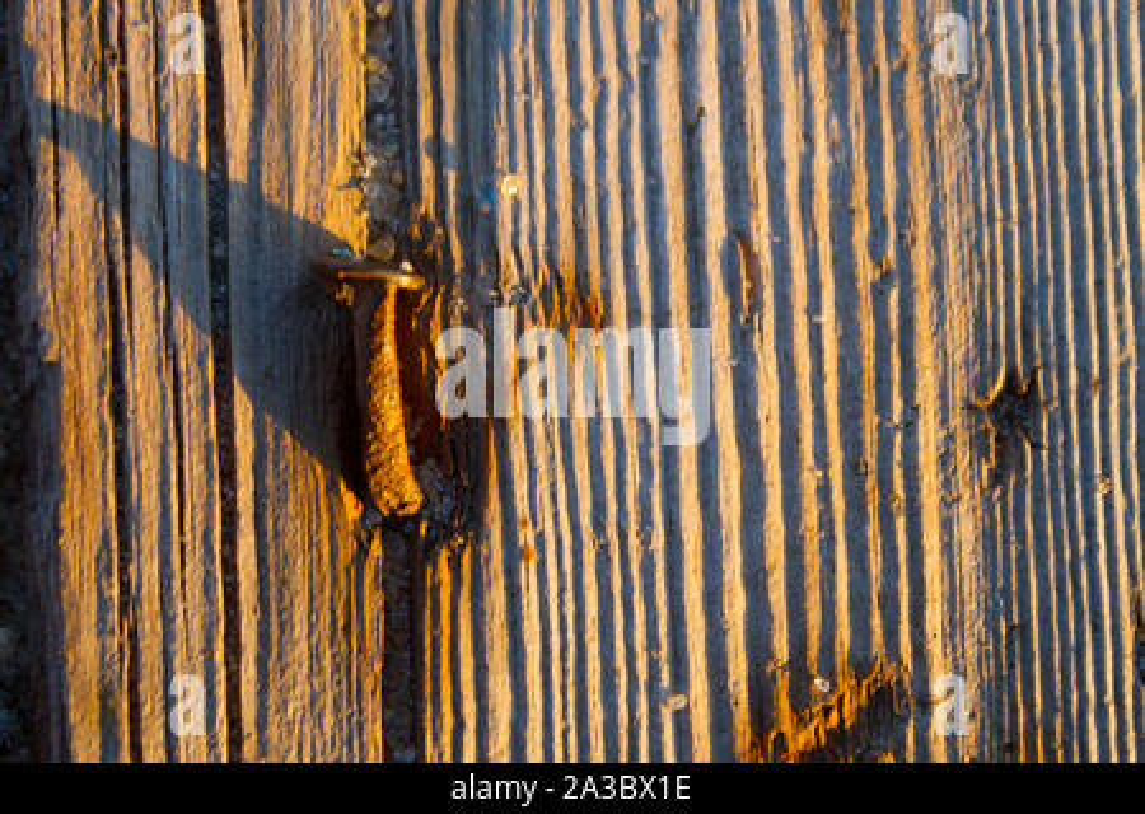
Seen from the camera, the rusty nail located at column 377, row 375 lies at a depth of 19.8 cm.
